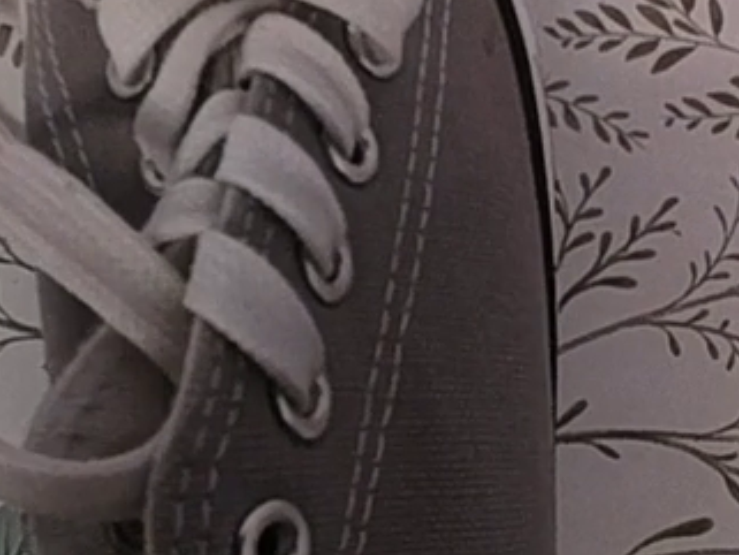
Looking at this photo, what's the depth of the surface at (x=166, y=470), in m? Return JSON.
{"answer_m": 0.068}

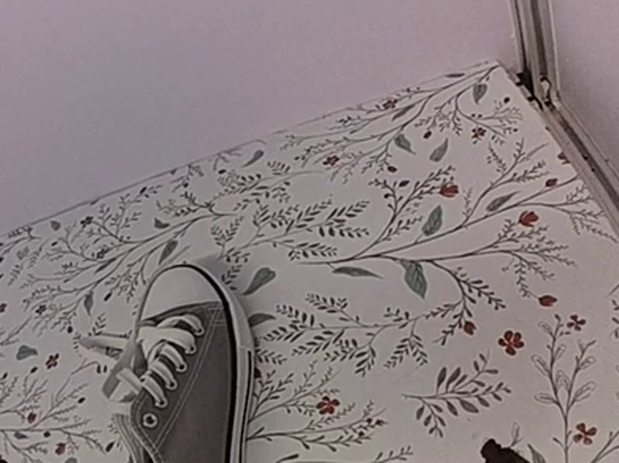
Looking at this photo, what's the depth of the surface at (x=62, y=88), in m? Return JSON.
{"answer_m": 0.519}

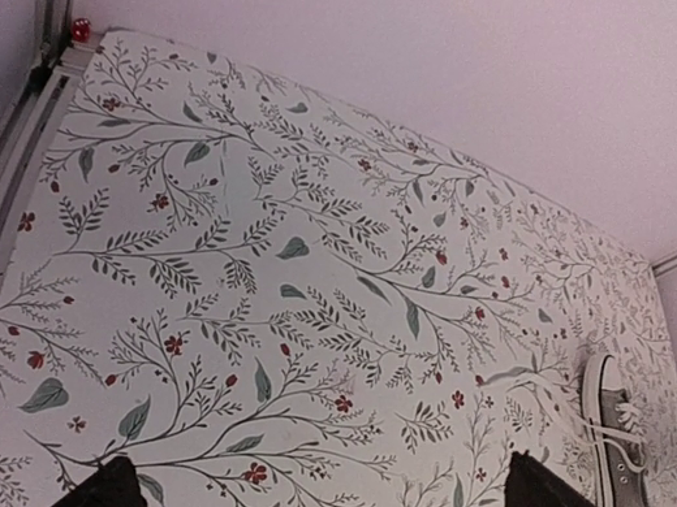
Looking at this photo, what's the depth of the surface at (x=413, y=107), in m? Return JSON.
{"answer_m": 0.505}

